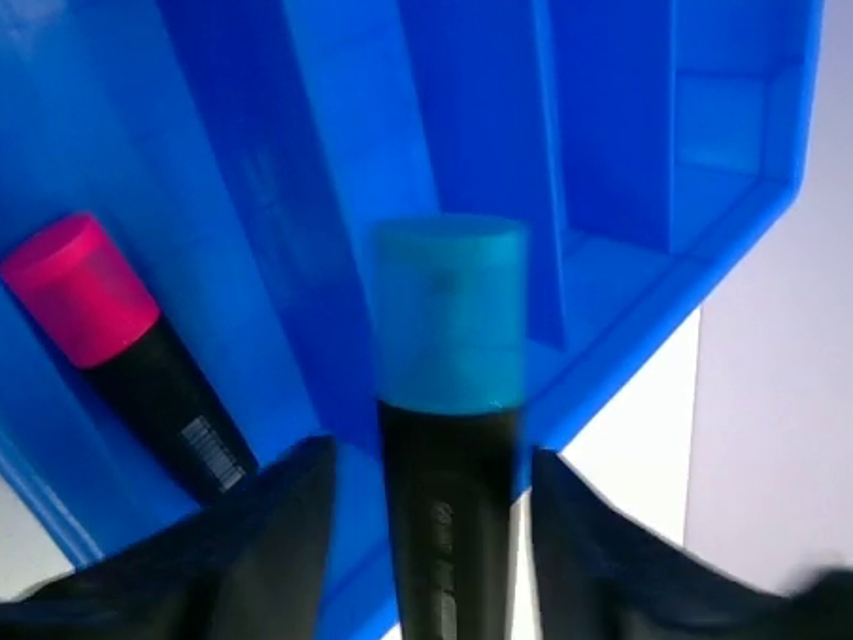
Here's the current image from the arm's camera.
Question: Within 2 centimeters, is the end effector aimed at the blue-capped highlighter located at (450, 303)?
(a) Yes
(b) No
Answer: (b)

Question: tool tip to the pink-capped highlighter located at (68, 274), distance please
(a) 21.9 centimeters
(b) 10.2 centimeters
Answer: (b)

Question: Tool tip moves 2 centimeters along its heading. Still short of the blue-capped highlighter located at (450, 303) afterwards?
(a) Yes
(b) No
Answer: (b)

